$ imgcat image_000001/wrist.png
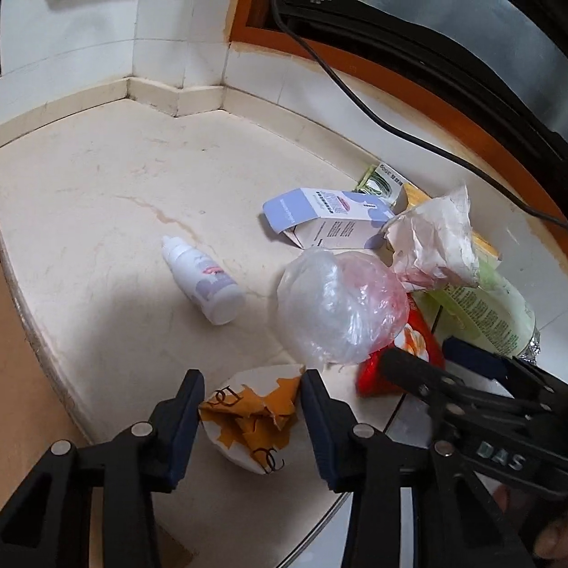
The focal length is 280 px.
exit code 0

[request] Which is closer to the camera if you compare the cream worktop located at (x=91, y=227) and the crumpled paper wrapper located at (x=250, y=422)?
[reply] crumpled paper wrapper
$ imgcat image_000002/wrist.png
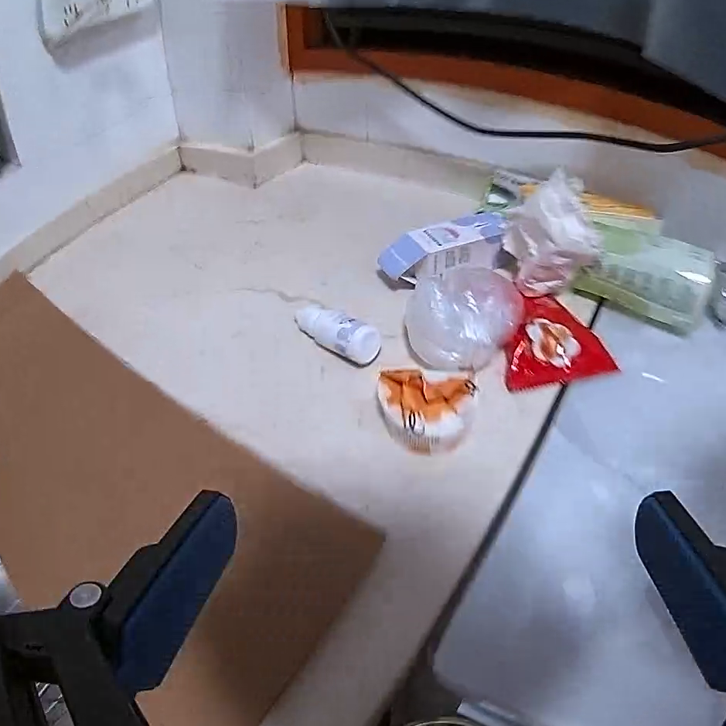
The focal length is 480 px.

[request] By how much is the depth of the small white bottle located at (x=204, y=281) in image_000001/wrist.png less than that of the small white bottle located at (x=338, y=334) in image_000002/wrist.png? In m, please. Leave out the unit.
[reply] 0.154
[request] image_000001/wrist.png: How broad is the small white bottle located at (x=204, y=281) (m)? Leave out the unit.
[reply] 0.024
